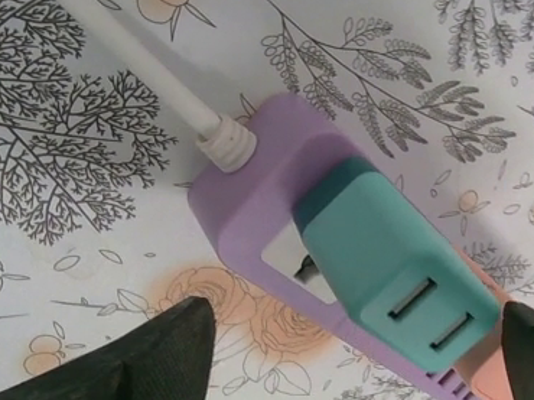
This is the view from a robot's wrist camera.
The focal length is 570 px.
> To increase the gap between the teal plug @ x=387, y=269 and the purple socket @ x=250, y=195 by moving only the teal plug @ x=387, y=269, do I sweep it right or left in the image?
right
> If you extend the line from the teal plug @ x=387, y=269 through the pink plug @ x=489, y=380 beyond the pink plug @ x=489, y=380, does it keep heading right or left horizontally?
right
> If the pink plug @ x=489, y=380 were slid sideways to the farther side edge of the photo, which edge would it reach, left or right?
left
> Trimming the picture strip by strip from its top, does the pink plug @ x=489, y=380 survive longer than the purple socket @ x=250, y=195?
yes
